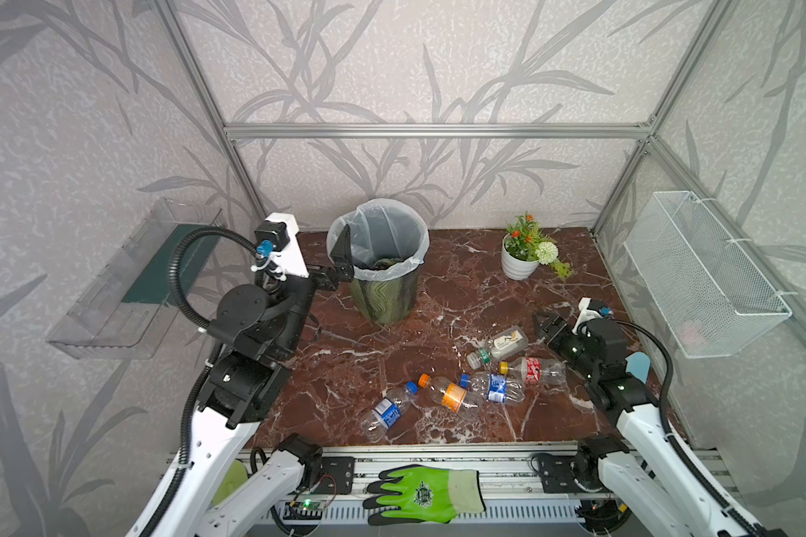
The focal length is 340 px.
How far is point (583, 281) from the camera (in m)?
1.095
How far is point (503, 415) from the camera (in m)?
0.834
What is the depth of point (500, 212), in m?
1.219
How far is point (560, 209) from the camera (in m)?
1.215
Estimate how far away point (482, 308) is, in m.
1.029
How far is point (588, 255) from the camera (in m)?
1.162
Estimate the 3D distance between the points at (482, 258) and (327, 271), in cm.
75.8
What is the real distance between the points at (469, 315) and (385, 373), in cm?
29.6
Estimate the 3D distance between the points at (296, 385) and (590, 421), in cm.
73.3
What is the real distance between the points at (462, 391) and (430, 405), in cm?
9.2
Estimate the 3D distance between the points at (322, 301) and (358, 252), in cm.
19.9
